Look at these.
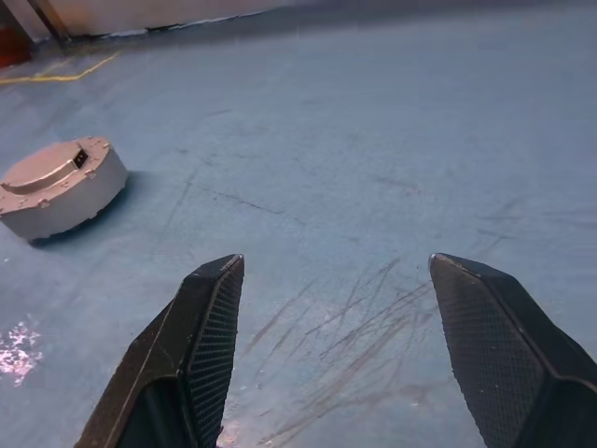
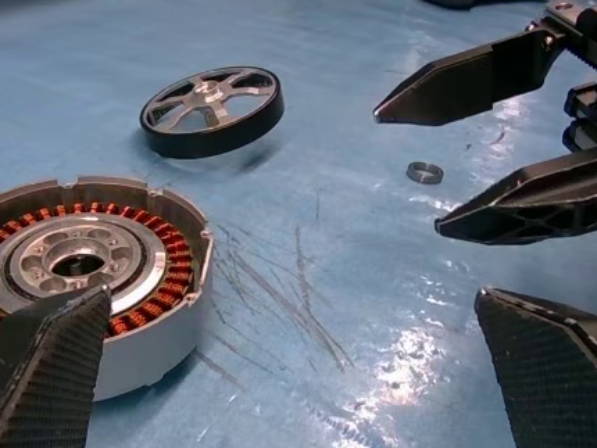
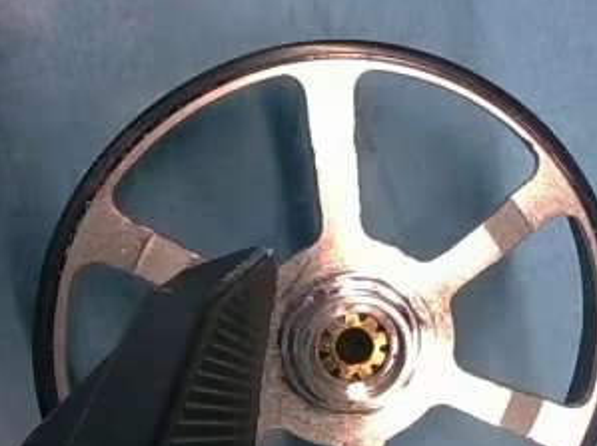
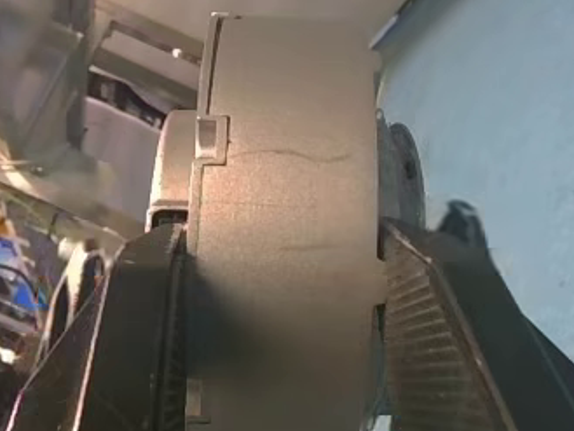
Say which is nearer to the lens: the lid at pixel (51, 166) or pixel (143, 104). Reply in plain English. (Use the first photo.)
Between the lid at pixel (51, 166) and pixel (143, 104), the one closer to the camera is the lid at pixel (51, 166).

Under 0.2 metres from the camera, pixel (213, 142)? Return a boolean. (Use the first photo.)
false

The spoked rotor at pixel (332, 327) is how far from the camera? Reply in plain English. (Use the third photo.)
In camera coordinates, the spoked rotor at pixel (332, 327) has a depth of 0.12 metres.

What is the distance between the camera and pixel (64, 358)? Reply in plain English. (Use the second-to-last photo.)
Relative to the camera, pixel (64, 358) sits at a depth of 0.13 metres.

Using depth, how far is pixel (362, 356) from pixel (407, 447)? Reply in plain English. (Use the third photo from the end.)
Pixel (362, 356) and pixel (407, 447) are 0.04 metres apart.

